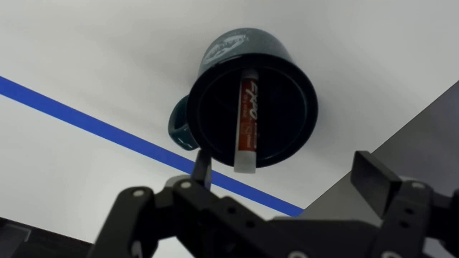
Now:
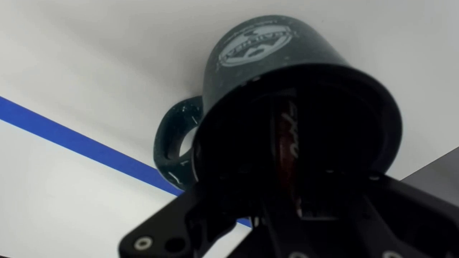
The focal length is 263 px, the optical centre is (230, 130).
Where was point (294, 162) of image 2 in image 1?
[252, 121]
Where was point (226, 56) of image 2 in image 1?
[206, 58]
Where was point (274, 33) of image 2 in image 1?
[234, 40]
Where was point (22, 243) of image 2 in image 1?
[83, 224]
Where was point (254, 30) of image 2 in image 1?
[224, 40]
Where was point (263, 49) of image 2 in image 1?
[224, 50]
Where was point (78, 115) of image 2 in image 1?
[118, 114]
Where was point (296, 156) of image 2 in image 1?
[254, 118]
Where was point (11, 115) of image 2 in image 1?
[75, 119]
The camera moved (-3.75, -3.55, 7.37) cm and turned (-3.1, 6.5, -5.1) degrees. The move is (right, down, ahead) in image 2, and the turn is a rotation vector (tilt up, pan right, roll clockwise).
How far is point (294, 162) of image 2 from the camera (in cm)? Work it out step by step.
Match in image 1: (252, 121)
Lens distortion: small
Without the rotation = (252, 121) rotated by (3.1, -6.5, 5.1) degrees = (224, 107)
Disparity in x = 224 - 294 = -70 px
Pixels from centre = 224 - 230 = -6 px
Depth = (focal length × move right - pixels from centre × move ahead) / disparity = (263 × (-3.75) - (-6) × 7.37) / (-70) = (-986.25 - (-44.22)) / (-70) = -942.03 / (-70) = 13.5 cm
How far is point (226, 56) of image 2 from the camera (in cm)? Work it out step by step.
Match in image 1: (206, 58)
Lens distortion: small
Without the rotation = (206, 58) rotated by (3.1, -6.5, 5.1) degrees = (182, 38)
Disparity in x = 182 - 226 = -44 px
Pixels from centre = 182 - 230 = -48 px
Depth = (focal length × move right - pixels from centre × move ahead) / disparity = (263 × (-3.75) - (-48) × 7.37) / (-44) = (-986.25 - (-353.76)) / (-44) = -632.49 / (-44) = 14.4 cm
